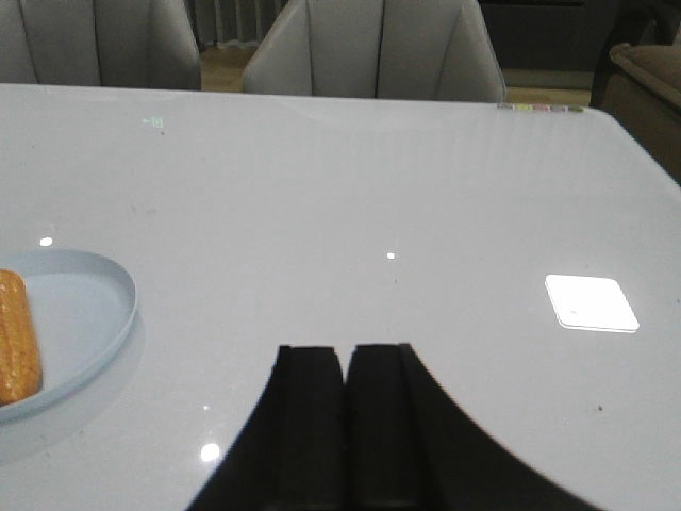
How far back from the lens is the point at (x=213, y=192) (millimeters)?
Around 604mm.
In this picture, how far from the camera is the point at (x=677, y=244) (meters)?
0.537m from the camera.
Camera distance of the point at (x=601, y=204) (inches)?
Close to 23.6in.
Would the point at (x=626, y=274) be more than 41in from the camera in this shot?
no
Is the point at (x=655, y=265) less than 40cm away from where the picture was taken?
no
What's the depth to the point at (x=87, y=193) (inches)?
The depth is 23.5in.
